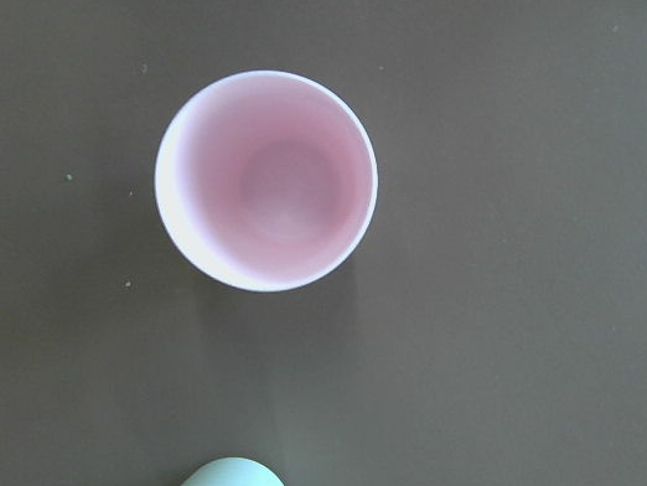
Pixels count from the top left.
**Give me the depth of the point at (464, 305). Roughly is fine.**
28 cm.

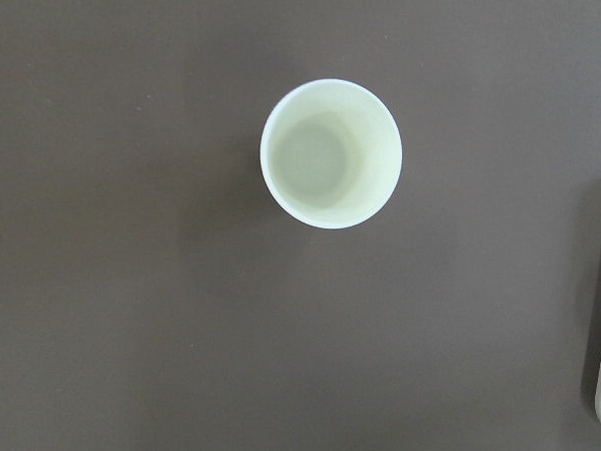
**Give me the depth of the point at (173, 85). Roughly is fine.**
32 cm.

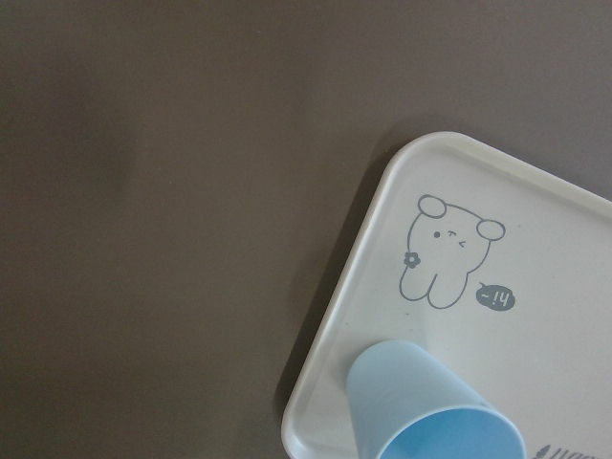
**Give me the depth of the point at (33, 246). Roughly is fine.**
23 cm.

